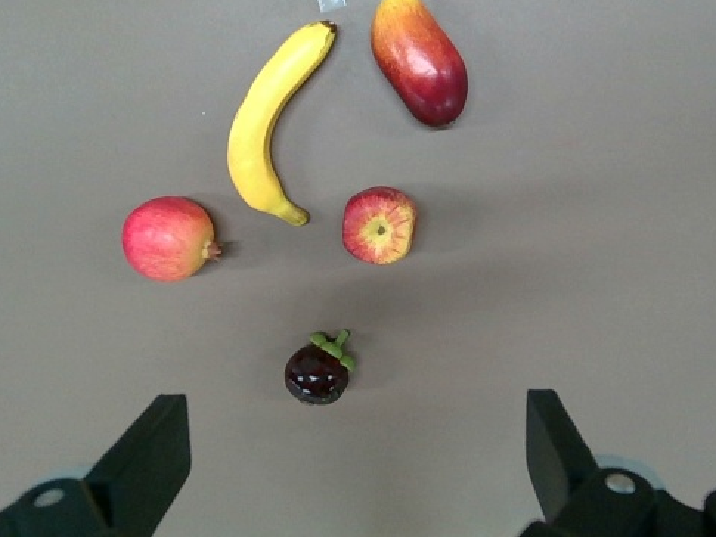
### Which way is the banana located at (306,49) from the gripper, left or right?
left

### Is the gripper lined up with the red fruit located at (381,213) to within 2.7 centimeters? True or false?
true

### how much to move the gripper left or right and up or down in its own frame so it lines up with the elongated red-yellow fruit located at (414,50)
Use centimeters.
2.4 centimeters right and 14.9 centimeters up

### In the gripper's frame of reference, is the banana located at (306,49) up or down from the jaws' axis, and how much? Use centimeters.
15.4 centimeters up

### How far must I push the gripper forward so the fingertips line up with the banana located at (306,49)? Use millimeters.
347 millimeters

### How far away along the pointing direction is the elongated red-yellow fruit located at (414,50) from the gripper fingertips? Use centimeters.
32.6 centimeters

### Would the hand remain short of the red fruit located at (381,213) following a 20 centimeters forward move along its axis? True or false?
true

